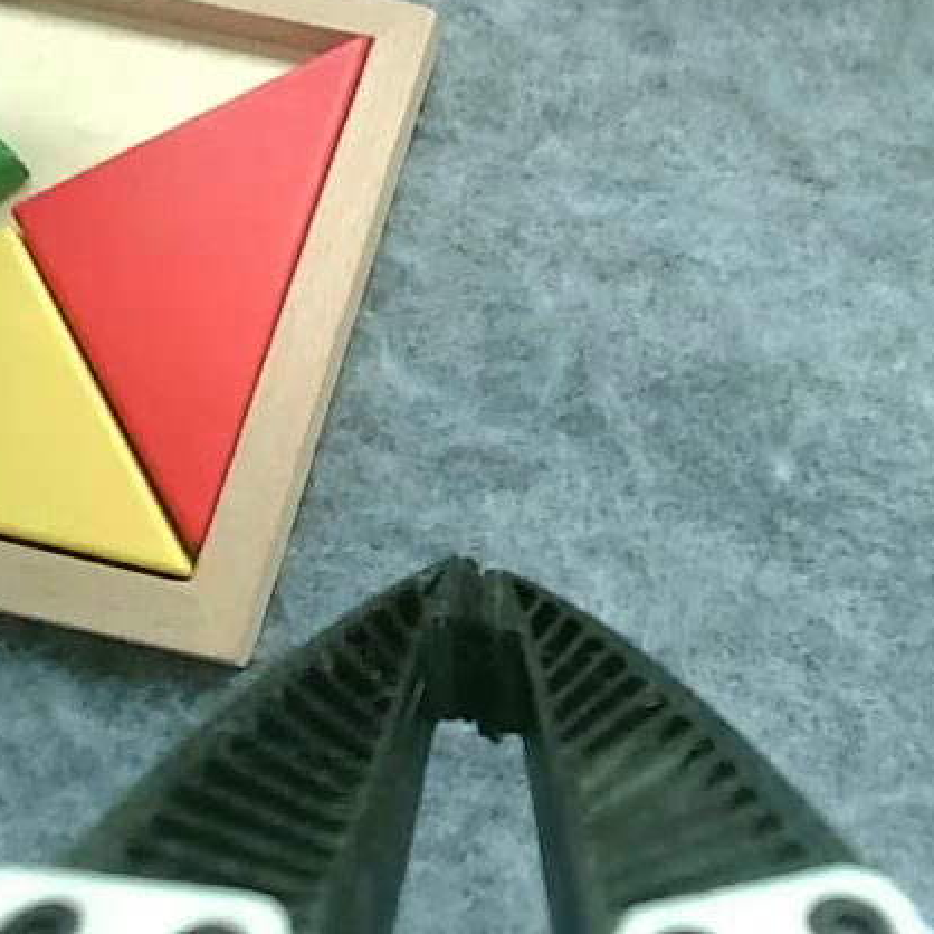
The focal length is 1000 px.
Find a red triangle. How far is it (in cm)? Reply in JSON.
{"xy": [166, 251], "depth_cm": 16.5}
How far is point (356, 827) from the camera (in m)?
0.09
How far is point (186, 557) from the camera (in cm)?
14.9
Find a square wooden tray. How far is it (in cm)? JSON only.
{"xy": [90, 18], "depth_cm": 18.9}
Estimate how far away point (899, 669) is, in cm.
15.4
